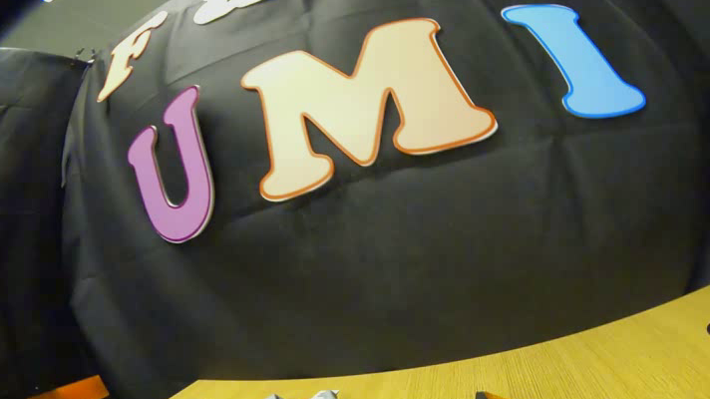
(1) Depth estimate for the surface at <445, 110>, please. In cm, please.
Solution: 47.4
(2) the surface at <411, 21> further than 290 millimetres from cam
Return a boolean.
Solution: true
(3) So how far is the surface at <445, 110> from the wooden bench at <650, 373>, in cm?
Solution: 50.5
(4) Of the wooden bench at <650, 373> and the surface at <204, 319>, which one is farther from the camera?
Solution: surface at <204, 319>
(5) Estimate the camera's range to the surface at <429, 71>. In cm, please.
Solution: 48.8
